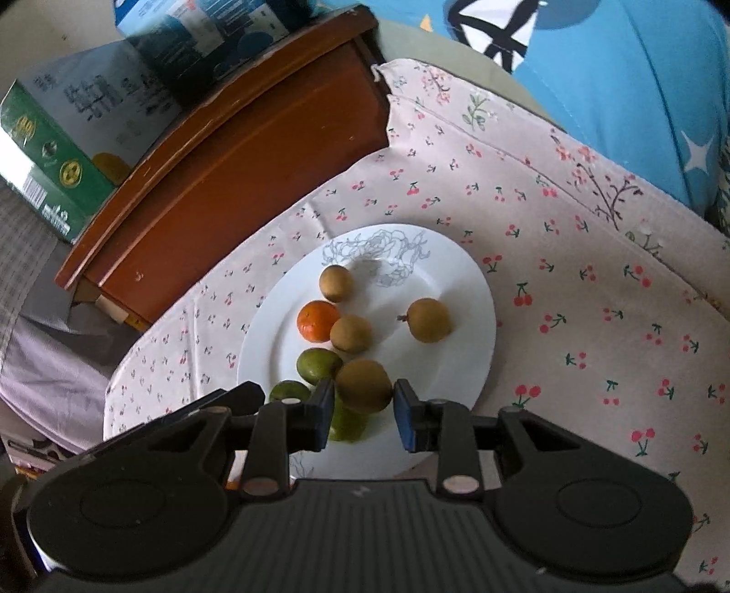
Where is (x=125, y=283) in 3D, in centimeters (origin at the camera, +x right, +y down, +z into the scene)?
(-30.8, -3.1, 36.7)

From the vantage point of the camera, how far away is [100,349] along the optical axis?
1.670 feet

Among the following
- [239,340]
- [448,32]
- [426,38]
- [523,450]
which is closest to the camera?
[523,450]

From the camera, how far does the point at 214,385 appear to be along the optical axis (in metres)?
0.295

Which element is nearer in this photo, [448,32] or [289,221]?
[448,32]

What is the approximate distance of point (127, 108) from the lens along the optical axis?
1.030ft

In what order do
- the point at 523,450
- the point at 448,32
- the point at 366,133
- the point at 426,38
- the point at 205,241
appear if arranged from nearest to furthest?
the point at 523,450
the point at 448,32
the point at 426,38
the point at 366,133
the point at 205,241

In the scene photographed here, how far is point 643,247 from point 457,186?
175mm

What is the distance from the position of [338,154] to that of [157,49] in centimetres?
39.4

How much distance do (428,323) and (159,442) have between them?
15.8 cm

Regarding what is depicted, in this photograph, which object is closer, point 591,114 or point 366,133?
point 591,114

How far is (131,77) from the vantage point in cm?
33.1

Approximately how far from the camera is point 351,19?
235 mm

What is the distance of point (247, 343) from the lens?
0.280 m

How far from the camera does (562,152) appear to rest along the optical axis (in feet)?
0.473

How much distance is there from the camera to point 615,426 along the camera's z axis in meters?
0.131

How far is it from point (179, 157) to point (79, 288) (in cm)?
45.8

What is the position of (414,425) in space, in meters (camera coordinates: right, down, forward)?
(0.016, 0.035, 0.096)

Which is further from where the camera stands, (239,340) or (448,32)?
(239,340)

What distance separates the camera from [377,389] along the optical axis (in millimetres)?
135

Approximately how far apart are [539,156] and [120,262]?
44.2cm

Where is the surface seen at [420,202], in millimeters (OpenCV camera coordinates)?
(53, -93, 289)

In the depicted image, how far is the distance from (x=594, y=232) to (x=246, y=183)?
33.1 centimetres
